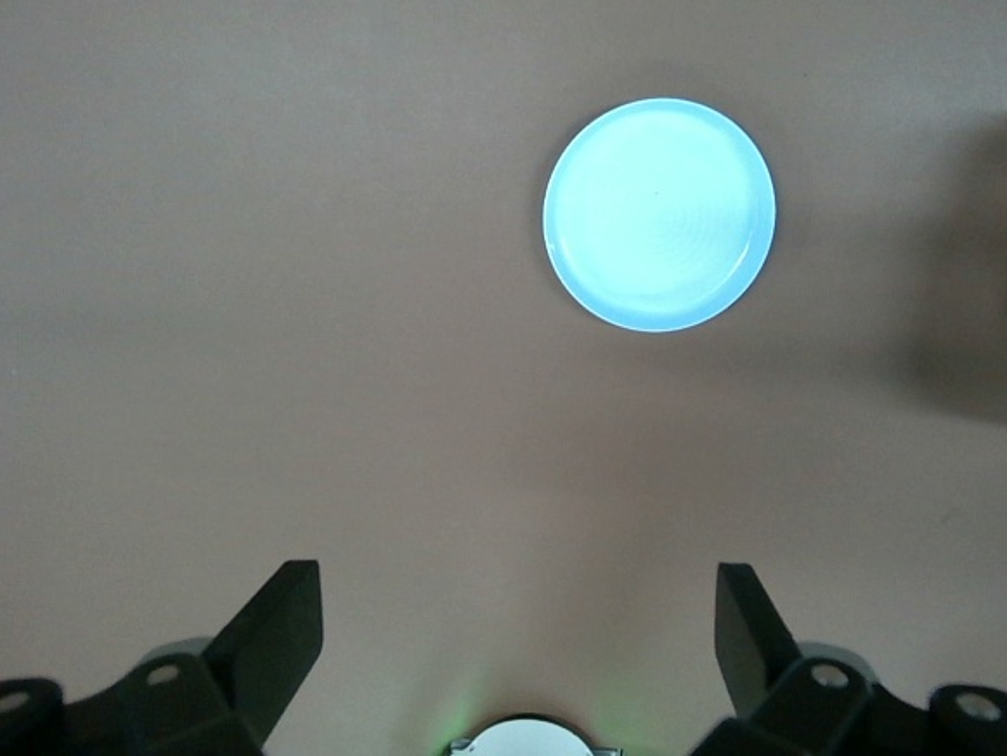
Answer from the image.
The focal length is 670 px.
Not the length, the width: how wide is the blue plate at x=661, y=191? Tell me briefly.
To fit around the blue plate at x=661, y=191, the fingers should spread 18.3 cm.
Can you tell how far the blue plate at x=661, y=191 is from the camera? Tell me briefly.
The blue plate at x=661, y=191 is at a depth of 54.4 cm.
